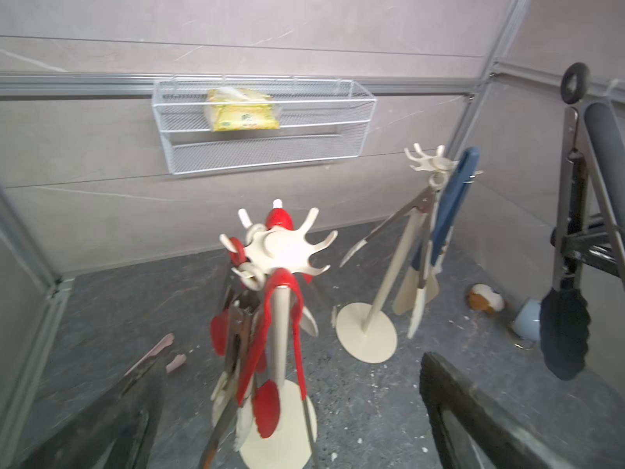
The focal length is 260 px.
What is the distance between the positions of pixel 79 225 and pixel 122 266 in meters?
0.14

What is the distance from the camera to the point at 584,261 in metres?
0.22

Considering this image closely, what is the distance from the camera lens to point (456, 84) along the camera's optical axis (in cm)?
75.6

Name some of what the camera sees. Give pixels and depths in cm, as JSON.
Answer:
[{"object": "grey cup", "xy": [527, 323], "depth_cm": 62.8}]

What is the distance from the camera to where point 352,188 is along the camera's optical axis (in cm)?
86.1

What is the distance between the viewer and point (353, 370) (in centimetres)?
55.9

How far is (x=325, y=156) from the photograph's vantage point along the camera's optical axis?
61.7 cm

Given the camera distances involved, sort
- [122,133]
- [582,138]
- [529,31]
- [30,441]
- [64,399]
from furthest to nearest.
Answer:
1. [529,31]
2. [122,133]
3. [64,399]
4. [30,441]
5. [582,138]

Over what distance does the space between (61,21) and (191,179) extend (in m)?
0.34

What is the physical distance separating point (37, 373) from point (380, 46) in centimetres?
97.2

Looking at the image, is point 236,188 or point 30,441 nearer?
point 30,441

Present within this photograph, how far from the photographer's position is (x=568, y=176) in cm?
20.3

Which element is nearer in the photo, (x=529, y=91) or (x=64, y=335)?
(x=64, y=335)

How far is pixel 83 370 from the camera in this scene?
482mm

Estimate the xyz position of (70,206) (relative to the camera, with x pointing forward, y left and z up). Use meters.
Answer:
(0.564, 0.562, 0.061)

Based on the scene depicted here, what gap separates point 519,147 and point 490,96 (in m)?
0.16

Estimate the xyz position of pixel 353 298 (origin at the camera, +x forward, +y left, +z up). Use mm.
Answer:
(690, -103, -153)

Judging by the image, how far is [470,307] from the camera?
2.354 feet
